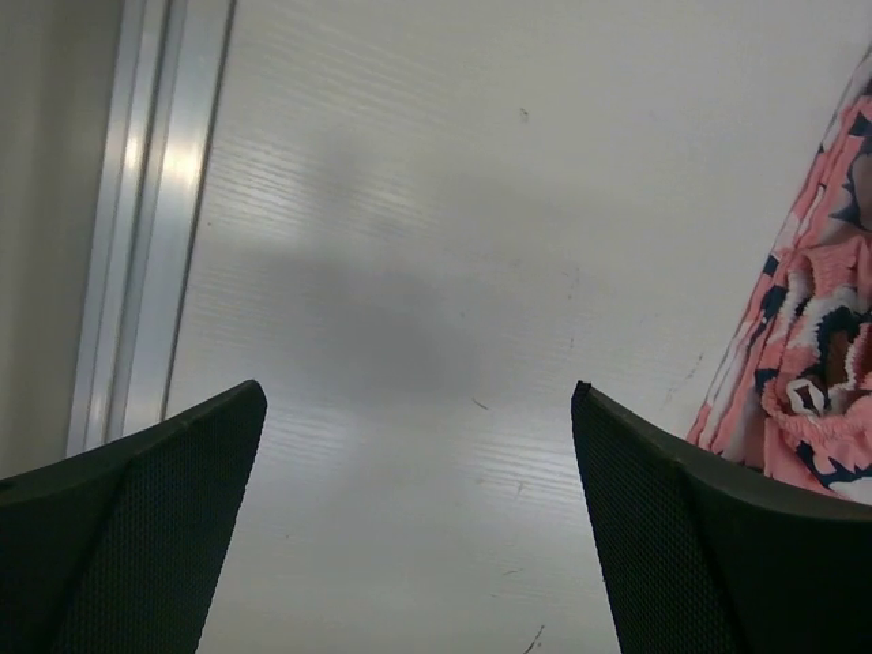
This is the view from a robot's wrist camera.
<question>Am I, at my fingertips, closer than 400 mm to the metal rail @ x=136, y=205? (Y/N)</question>
<answer>Y</answer>
